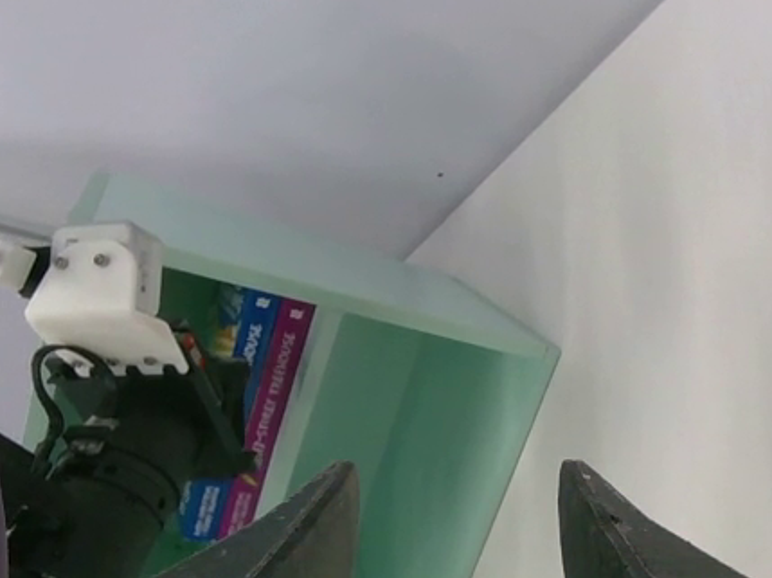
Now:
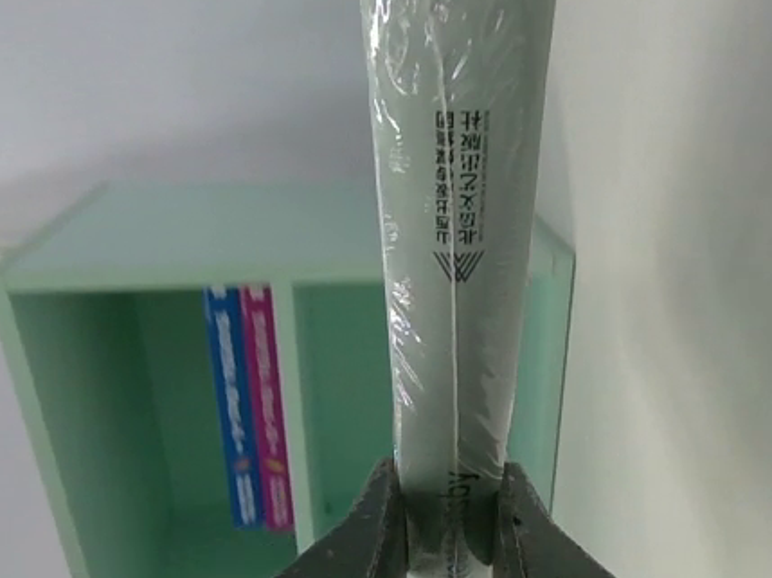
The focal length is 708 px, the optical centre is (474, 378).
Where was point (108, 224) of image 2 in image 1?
[151, 212]
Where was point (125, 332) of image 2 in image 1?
hidden
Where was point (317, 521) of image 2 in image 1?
hidden
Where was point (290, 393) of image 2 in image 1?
[303, 411]
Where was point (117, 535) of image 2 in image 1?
hidden
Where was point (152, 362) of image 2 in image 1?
hidden
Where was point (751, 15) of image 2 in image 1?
out of view
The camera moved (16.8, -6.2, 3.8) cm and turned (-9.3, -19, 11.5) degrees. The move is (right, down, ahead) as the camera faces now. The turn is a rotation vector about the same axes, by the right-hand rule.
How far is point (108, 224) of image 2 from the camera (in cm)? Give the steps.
Same point in image 1: (151, 212)
Lens distortion: small
With the camera's turn undone = (151, 212) rotated by (9.3, 19, -11.5) degrees = (361, 150)
Shift in x = 361 - 108 = 253 px
Pixels from centre = 361 - 474 = -113 px
Depth = (focal length * move right - pixels from centre * move ahead) / shift = (708 * 16.8 - (-113) * 3.8) / 253 = (11894.4 - (-429.4)) / 253 = 12323.8 / 253 = 48.7 cm
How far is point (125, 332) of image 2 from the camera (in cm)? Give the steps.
Same point in image 1: hidden, so can't triangulate
Depth: about 59.1 cm
